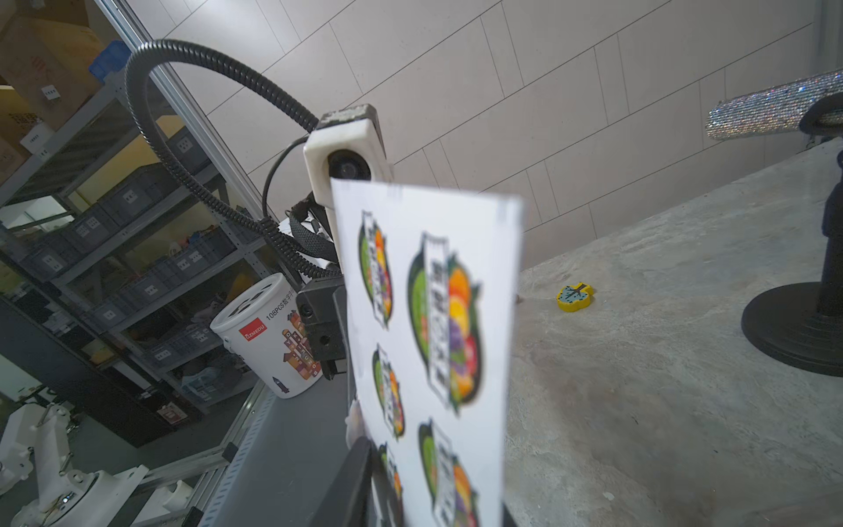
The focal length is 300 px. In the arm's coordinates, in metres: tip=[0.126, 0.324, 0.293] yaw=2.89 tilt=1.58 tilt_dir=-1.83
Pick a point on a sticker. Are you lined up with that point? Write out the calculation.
Sticker: pixel (370, 240)
Where the gripper would land if lowered straight down: (410, 448)
Offset right in the image ≈ 0.019 m (measured parallel to the ground, though from here the point appears left of the landing spot)
Offset up in the image ≈ 0.005 m
Image right, in the arm's axes = (cos(yaw), sin(yaw)) = (cos(2.89), sin(2.89)) = (-0.969, 0.249)
Image up, in the arm's axes = (-sin(yaw), cos(yaw)) = (-0.249, -0.969)
Move = offset right × image right + offset up × image up = 0.019 × (-0.969, 0.249) + 0.005 × (-0.249, -0.969) = (-0.020, 0.000) m
New position = tip + move = (0.126, 0.324) + (-0.020, 0.000) = (0.106, 0.324) m
Length of the move = √((-0.020)² + 0.000²) = 0.02000 m
Lined up (within 0.02 m)? 0.02000 ≥ 0.02, so no
